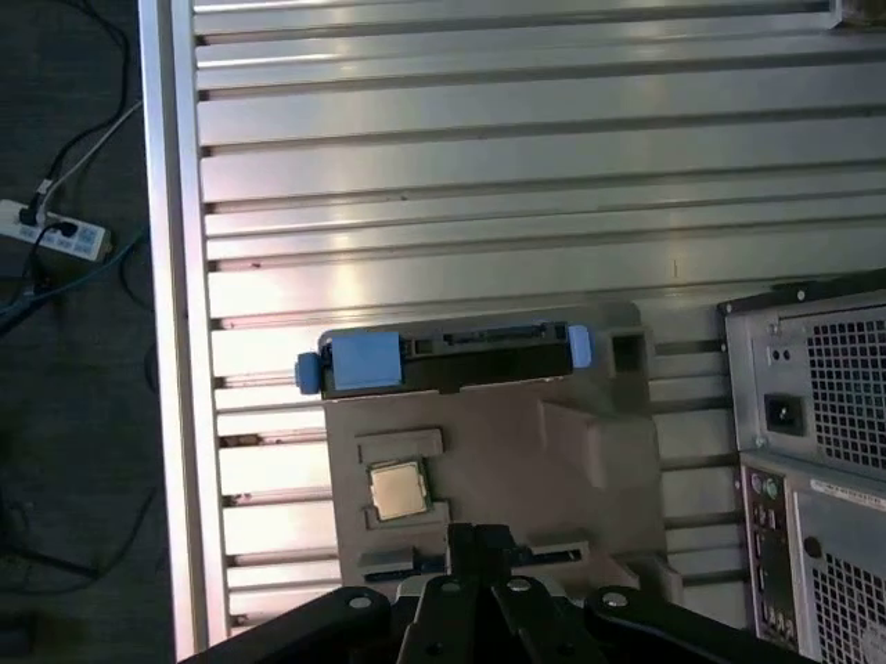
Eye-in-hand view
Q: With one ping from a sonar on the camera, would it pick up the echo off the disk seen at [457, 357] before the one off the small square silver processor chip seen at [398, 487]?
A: yes
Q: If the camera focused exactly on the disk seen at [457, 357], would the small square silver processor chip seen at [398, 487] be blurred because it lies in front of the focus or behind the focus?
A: behind the focus
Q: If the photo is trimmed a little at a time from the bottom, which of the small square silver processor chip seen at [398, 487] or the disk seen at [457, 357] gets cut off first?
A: the small square silver processor chip
